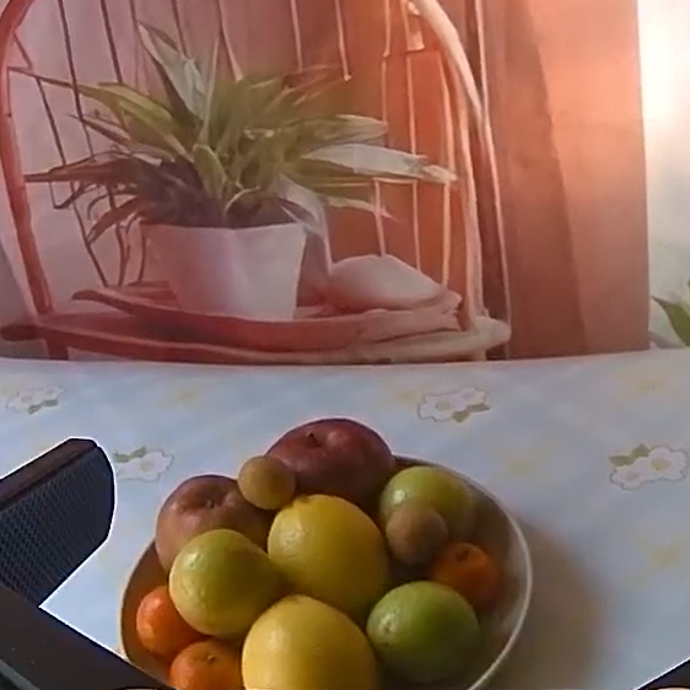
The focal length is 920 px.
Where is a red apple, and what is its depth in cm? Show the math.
Pixel: (345, 458)
Opposite edges: (275, 442), (392, 473)
Span in pixels = √((392 − 275)² + (473 − 442)²) = 121 px
Physical span ≈ 6.1 cm
Distance = focal length × physical span / span in pixels = 920 × 6.1 / 121 = 46.4 cm
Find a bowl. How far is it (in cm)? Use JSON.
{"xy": [496, 531], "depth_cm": 42.5}
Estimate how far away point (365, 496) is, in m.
0.434
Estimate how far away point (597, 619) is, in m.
0.391
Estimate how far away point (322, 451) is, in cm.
44.3
